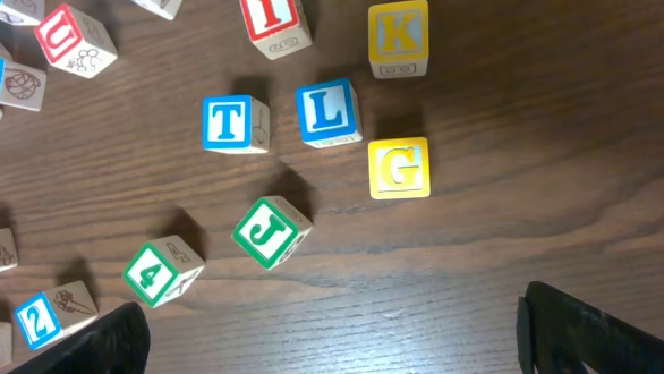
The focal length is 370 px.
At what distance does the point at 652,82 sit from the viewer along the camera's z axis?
0.19 m

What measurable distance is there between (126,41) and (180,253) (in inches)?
6.11

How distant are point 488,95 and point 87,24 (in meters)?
0.26

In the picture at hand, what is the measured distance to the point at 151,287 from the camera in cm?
21.6

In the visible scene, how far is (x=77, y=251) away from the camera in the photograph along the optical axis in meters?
0.26

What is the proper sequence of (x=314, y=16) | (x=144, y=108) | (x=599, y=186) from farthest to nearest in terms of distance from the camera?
(x=144, y=108) > (x=314, y=16) > (x=599, y=186)

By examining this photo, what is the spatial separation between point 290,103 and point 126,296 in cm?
17.8

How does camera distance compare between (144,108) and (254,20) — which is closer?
(254,20)

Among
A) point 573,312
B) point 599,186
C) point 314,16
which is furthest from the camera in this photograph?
point 314,16

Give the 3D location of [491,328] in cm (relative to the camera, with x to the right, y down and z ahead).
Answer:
(9.0, 7.9, 20.7)

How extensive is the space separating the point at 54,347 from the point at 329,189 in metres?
0.17

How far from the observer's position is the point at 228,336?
9.41 inches

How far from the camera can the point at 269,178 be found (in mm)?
233

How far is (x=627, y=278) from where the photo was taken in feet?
0.64

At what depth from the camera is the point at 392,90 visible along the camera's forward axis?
218 millimetres

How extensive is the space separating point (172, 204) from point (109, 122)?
0.255 ft

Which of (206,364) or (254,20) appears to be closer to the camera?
(254,20)

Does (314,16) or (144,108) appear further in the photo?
(144,108)

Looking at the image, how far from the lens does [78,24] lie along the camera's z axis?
23.0cm

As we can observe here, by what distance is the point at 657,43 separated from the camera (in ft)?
0.63

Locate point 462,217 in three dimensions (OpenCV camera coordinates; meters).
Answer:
(0.074, 0.017, 0.210)

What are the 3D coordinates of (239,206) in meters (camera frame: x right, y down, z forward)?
(-0.060, 0.013, 0.237)

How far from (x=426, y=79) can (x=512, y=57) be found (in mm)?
47
